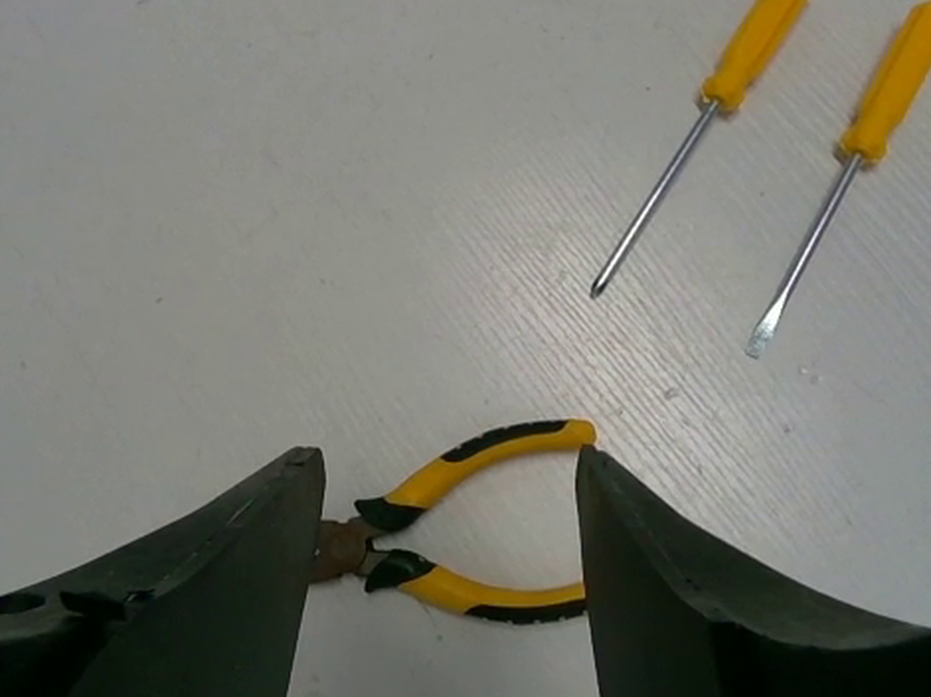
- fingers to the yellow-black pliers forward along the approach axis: 0.059m.
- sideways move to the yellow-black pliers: Left: 0.046m.
